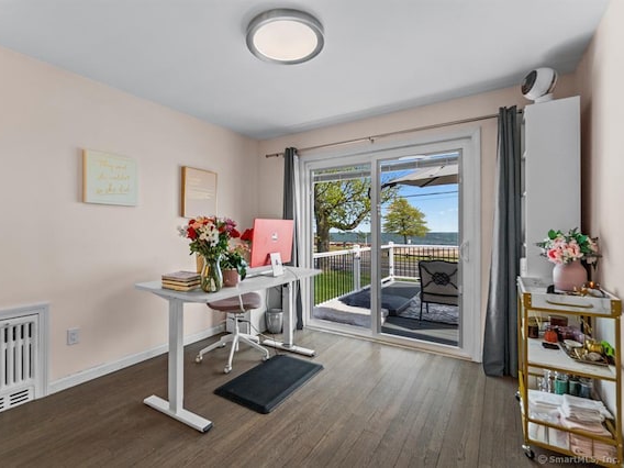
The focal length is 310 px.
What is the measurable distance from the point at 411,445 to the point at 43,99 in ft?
11.0

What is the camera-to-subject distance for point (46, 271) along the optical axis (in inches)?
85.4

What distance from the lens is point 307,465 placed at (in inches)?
62.5

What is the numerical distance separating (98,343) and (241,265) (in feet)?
4.71

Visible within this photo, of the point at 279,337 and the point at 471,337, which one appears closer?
the point at 471,337

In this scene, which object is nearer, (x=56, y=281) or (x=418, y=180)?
(x=56, y=281)

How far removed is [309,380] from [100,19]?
111 inches

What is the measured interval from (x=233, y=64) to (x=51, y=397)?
2.75 m

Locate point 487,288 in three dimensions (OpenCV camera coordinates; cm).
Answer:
(157, 49, 280)

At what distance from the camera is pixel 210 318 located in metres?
3.45

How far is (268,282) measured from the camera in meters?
2.38

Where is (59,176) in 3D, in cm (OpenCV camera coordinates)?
(-190, -43, 224)

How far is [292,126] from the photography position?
361cm

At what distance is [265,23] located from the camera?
172cm

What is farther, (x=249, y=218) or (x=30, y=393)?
(x=249, y=218)

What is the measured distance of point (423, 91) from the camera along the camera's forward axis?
2736 mm

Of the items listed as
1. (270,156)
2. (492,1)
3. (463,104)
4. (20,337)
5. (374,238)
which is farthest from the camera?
(270,156)

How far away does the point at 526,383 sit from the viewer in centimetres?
171

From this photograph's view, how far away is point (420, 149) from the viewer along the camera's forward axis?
122 inches

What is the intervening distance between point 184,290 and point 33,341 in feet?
3.85

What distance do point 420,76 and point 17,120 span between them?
116 inches

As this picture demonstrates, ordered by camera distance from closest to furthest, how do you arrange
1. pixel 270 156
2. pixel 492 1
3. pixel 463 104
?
pixel 492 1, pixel 463 104, pixel 270 156

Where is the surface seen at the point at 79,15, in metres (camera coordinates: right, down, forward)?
(-1.33, -1.25, 1.71)
